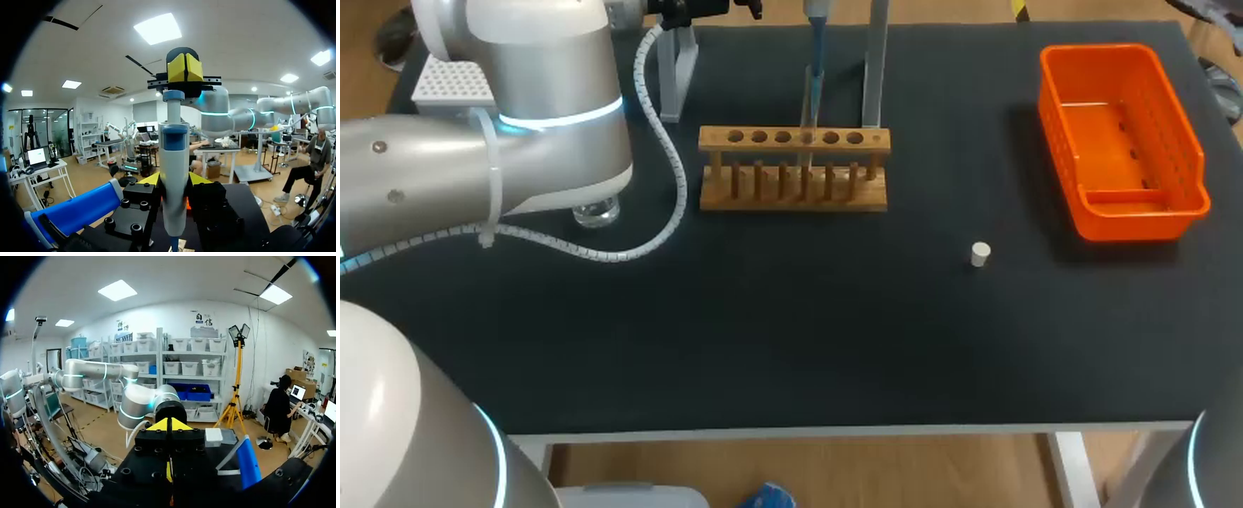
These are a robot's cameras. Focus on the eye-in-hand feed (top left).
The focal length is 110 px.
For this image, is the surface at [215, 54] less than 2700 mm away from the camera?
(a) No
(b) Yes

b

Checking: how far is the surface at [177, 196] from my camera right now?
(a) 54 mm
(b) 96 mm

b

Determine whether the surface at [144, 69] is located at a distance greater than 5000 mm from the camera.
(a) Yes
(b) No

b

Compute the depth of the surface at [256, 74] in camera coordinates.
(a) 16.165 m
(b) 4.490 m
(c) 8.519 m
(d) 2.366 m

d

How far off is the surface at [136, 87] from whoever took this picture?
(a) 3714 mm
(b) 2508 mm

a

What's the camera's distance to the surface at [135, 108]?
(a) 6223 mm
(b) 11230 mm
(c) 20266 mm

a

